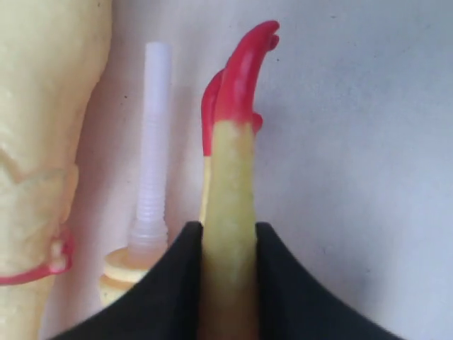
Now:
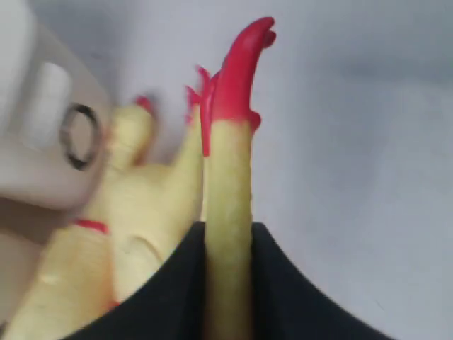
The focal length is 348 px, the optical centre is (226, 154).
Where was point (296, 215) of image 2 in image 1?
[327, 57]
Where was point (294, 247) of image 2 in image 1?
[325, 117]
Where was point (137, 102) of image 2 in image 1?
out of view
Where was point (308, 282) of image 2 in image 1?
on the gripper
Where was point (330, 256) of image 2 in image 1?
[397, 127]
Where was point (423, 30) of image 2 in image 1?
out of view
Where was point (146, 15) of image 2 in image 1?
out of view
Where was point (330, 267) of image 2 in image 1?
[395, 147]
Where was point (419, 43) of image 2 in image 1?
out of view
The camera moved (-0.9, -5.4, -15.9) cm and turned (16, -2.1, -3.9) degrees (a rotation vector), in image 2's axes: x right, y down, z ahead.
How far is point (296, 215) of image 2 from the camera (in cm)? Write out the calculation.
Match in image 1: (327, 57)
Lens distortion: small
Corrected for the turn = (327, 57) rotated by (-16, 2.1, 3.9) degrees = (340, 163)
Shift in y = 163 - 215 = -52 px
Pixels from centre = 163 - 154 = 9 px
Depth = (focal length · move down - pixels from centre · move ahead) / shift = (348 · (-5.4) - 9 · (-15.9)) / (-52) = (-1879.2 - (-143.1)) / (-52) = -1736.1 / (-52) = 33.4 cm
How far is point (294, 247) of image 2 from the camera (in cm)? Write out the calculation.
Match in image 1: (325, 117)
Lens distortion: small
Corrected for the turn = (325, 117) rotated by (-16, 2.1, 3.9) degrees = (339, 223)
Shift in x = 339 - 294 = 45 px
Pixels from centre = 339 - 226 = 113 px
Depth = (focal length · move right - pixels from centre · move ahead) / shift = (348 · (-0.9) - 113 · (-15.9)) / 45 = (-313.2 - (-1796.7)) / 45 = 1483.5 / 45 = 33.0 cm
